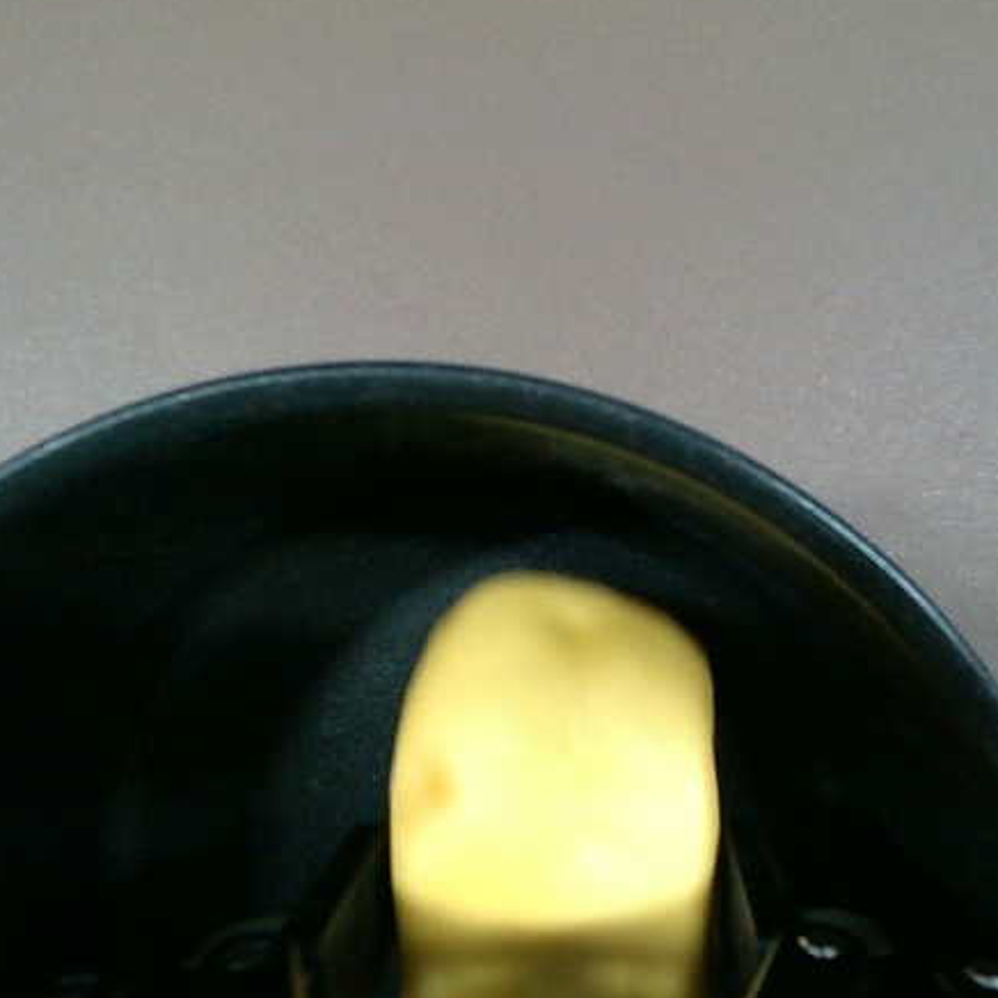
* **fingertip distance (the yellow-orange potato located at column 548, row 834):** 1.5 inches
